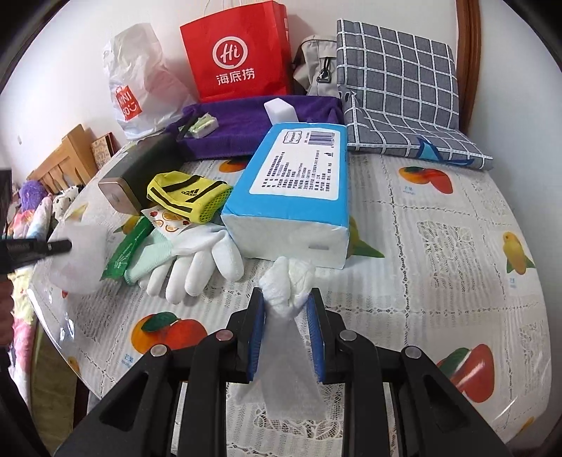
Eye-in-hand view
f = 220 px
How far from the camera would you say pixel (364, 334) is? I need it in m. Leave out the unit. 0.139
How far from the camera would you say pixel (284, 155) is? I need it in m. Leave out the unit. 0.181
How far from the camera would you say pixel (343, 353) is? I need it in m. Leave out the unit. 0.068
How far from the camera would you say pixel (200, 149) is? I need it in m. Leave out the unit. 0.293
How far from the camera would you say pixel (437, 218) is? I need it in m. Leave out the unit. 0.195
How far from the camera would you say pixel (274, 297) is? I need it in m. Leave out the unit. 0.112
